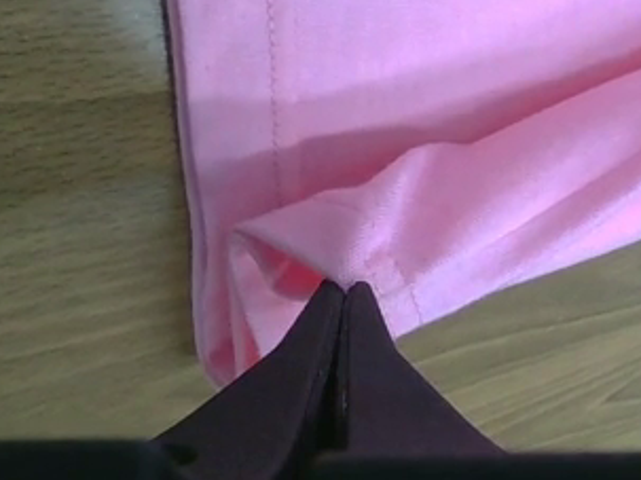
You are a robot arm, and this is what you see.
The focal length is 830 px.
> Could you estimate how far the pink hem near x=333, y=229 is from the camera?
It's about 18 centimeters away.
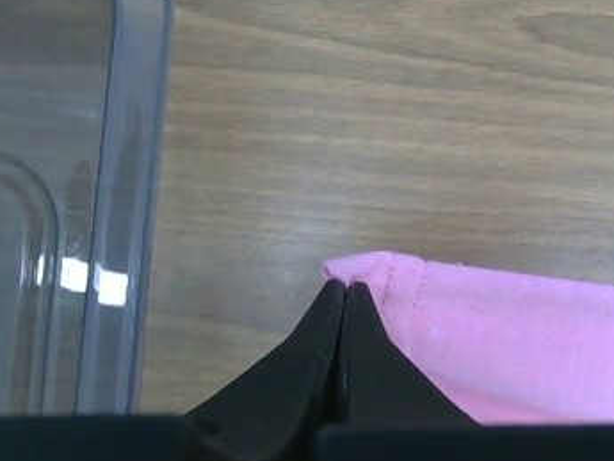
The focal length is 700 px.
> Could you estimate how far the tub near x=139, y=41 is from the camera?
It's about 16 centimeters away.
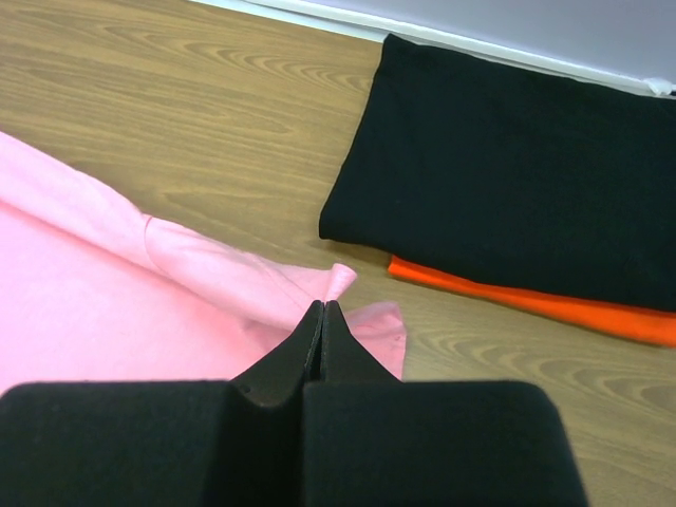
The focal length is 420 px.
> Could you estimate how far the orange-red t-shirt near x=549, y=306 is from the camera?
It's about 32 centimeters away.
